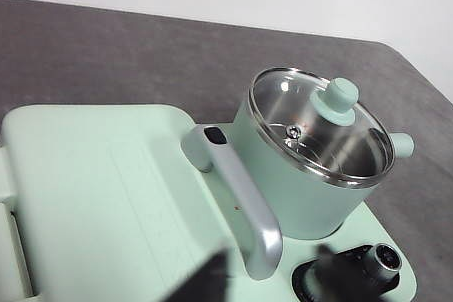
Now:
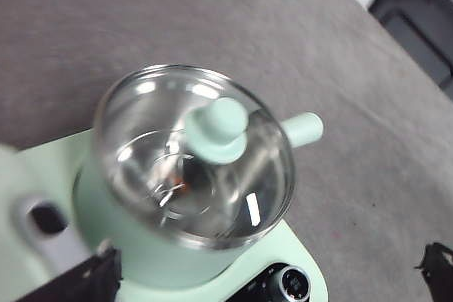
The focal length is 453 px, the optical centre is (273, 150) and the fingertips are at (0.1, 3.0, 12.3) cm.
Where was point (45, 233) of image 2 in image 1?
[213, 143]
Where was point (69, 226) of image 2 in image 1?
[229, 144]
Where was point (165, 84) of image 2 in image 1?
[294, 88]
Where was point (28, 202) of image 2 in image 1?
[202, 126]
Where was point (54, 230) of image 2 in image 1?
[219, 143]
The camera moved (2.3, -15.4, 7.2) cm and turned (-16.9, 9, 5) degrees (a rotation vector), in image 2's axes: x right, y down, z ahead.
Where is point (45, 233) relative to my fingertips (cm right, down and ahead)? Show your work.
In image 1: (213, 143)
Lens distortion: small
Without the rotation = (213, 143) rotated by (16.9, -9, -5) degrees = (126, 11)
Shift in y = 11 − 233 = -222 px
Pixels from centre = 11 − 150 = -139 px
Depth = (focal length × move down − pixels from centre × move ahead) ÷ shift = (453 × (-15.4) − (-139) × 7.2) ÷ (-222) = (-6976.2 − (-1000.8)) ÷ (-222) = -5975.4 ÷ (-222) = 26.9 cm
Right of the camera = (x − centre x) × depth ÷ focal length = (45 − 273) × 26.9 ÷ 453 = -13.5 cm
Down from the camera = (y − centre y) × depth ÷ focal length = (233 − 150) × 26.9 ÷ 453 = 4.9 cm
Offset = (right, down, depth) − fingertips = (-13.5, 4.9, 26.9) − (0.1, 3.0, 12.3) = (-13.6, 1.9, 14.6) cm
Between the fingers? no
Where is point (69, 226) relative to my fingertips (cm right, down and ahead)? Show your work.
In image 1: (229, 144)
Lens distortion: small
Without the rotation = (229, 144) rotated by (16.9, -9, -5) degrees = (144, 11)
Shift in y = 11 − 226 = -215 px
Pixels from centre = 11 − 150 = -139 px
Depth = (focal length × move down − pixels from centre × move ahead) ÷ shift = (453 × (-15.4) − (-139) × 7.2) ÷ (-215) = (-6976.2 − (-1000.8)) ÷ (-215) = -5975.4 ÷ (-215) = 27.8 cm
Right of the camera = (x − centre x) × depth ÷ focal length = (69 − 273) × 27.8 ÷ 453 = -12.5 cm
Down from the camera = (y − centre y) × depth ÷ focal length = (226 − 150) × 27.8 ÷ 453 = 4.7 cm
Offset = (right, down, depth) − fingertips = (-12.5, 4.7, 27.8) − (0.1, 3.0, 12.3) = (-12.6, 1.7, 15.5) cm
Between the fingers? no
